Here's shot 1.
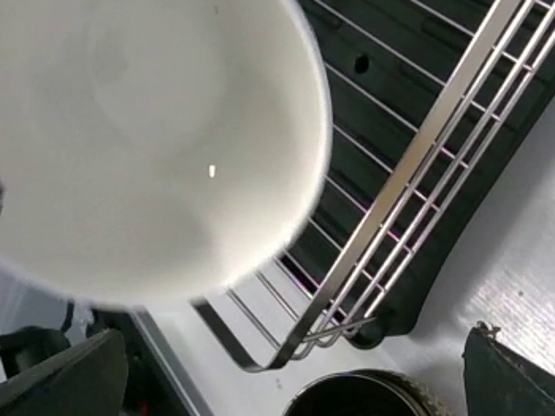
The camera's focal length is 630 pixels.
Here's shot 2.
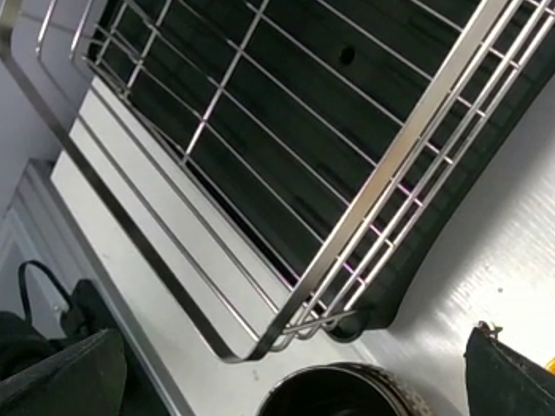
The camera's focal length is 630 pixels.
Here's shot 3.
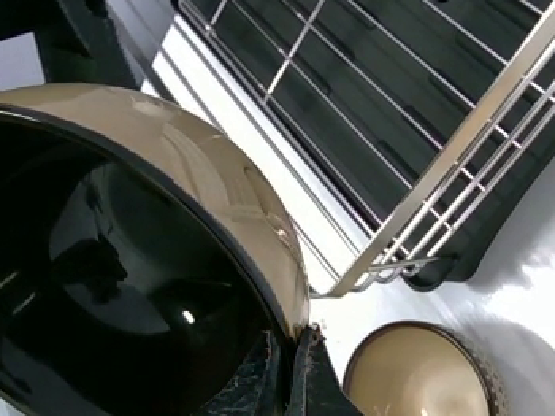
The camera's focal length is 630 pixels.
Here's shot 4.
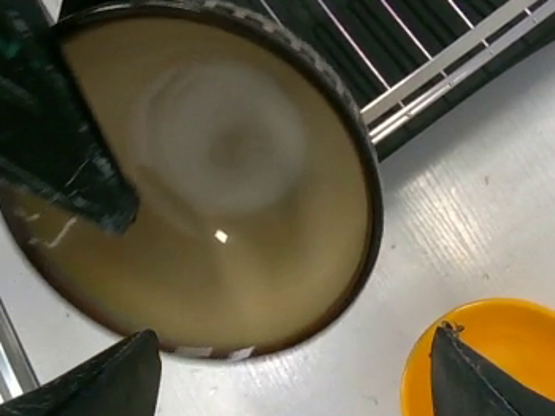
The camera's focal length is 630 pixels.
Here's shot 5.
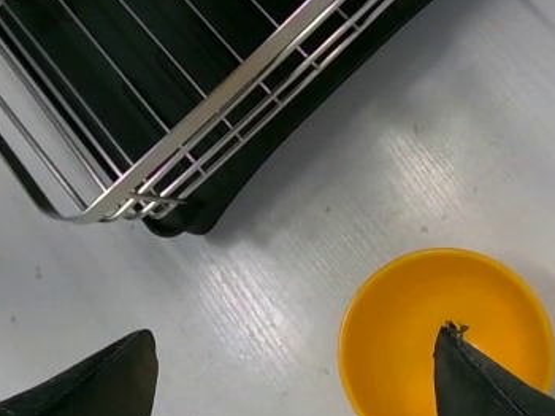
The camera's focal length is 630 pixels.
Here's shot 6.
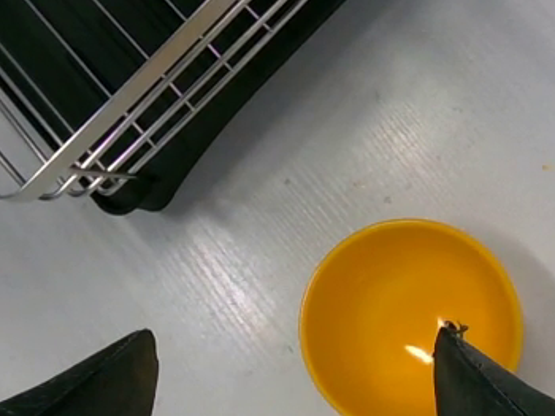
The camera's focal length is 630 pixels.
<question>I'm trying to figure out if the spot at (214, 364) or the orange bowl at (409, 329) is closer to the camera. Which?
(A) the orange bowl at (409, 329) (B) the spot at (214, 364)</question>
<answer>(A) the orange bowl at (409, 329)</answer>
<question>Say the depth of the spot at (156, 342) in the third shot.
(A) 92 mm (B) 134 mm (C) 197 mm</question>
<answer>(C) 197 mm</answer>
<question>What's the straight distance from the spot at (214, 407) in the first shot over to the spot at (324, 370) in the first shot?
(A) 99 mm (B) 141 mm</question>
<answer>(B) 141 mm</answer>
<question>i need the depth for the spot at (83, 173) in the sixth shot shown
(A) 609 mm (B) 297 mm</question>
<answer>(B) 297 mm</answer>
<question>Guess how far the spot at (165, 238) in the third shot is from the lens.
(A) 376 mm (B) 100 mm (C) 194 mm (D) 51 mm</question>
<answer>(C) 194 mm</answer>
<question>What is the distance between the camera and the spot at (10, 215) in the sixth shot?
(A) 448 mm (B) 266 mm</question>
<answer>(A) 448 mm</answer>
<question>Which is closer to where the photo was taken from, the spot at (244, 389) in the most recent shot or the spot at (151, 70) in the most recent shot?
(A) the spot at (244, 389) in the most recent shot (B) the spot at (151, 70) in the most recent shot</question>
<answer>(B) the spot at (151, 70) in the most recent shot</answer>
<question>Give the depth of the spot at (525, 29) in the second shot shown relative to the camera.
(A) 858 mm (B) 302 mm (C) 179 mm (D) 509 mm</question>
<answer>(B) 302 mm</answer>
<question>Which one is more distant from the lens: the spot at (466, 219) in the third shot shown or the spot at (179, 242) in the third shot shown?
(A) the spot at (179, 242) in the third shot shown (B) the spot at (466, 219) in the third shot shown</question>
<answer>(B) the spot at (466, 219) in the third shot shown</answer>
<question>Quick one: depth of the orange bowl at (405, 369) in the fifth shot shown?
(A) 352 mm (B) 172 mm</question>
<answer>(A) 352 mm</answer>
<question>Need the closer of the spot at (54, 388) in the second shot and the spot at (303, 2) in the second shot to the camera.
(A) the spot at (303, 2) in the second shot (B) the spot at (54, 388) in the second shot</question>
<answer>(B) the spot at (54, 388) in the second shot</answer>
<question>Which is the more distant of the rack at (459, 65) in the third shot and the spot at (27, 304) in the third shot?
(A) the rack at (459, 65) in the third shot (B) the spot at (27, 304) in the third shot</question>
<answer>(A) the rack at (459, 65) in the third shot</answer>
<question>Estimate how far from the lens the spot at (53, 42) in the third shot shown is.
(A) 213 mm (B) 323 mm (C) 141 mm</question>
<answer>(A) 213 mm</answer>
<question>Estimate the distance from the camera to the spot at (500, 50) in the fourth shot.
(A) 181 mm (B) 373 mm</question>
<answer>(B) 373 mm</answer>
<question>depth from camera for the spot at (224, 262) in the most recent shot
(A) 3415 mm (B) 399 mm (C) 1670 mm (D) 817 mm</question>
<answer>(B) 399 mm</answer>
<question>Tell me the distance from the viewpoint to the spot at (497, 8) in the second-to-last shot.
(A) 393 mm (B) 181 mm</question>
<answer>(A) 393 mm</answer>
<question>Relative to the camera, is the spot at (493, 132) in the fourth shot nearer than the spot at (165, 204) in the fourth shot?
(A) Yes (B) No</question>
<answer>(B) No</answer>
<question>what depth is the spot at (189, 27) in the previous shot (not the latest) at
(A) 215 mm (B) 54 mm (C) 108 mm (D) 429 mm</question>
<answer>(D) 429 mm</answer>
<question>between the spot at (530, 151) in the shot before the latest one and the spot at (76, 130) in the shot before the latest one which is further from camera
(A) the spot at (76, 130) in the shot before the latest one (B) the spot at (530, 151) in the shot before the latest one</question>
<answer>(A) the spot at (76, 130) in the shot before the latest one</answer>
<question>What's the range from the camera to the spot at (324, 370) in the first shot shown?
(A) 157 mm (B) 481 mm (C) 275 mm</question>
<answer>(B) 481 mm</answer>
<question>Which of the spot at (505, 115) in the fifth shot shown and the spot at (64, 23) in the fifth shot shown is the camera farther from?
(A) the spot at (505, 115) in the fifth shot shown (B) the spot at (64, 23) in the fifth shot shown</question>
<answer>(B) the spot at (64, 23) in the fifth shot shown</answer>
